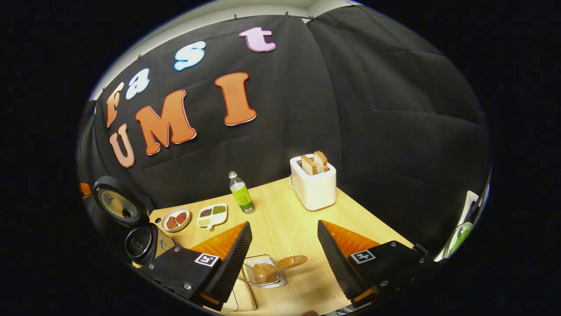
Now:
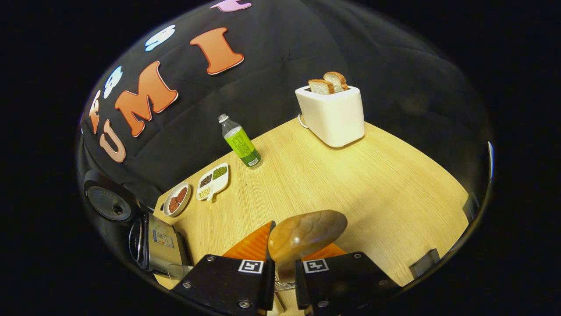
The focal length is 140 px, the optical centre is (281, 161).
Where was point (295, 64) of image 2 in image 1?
[297, 129]
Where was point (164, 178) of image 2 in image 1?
[162, 196]
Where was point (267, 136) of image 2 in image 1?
[262, 189]
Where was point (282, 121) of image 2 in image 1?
[276, 178]
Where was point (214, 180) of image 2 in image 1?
[213, 215]
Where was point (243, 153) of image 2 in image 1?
[242, 202]
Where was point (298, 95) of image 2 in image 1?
[291, 165]
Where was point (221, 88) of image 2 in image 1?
[233, 140]
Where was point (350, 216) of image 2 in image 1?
[309, 257]
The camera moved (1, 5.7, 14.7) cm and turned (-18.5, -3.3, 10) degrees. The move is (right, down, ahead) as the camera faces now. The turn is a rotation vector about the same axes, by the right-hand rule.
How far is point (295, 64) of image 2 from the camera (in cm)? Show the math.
Same point in image 1: (297, 129)
Lens distortion: too large to triangulate
Depth ≈ 47.7 cm
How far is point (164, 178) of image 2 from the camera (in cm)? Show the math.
Same point in image 1: (162, 196)
Lens distortion: too large to triangulate
Depth ≈ 59.1 cm
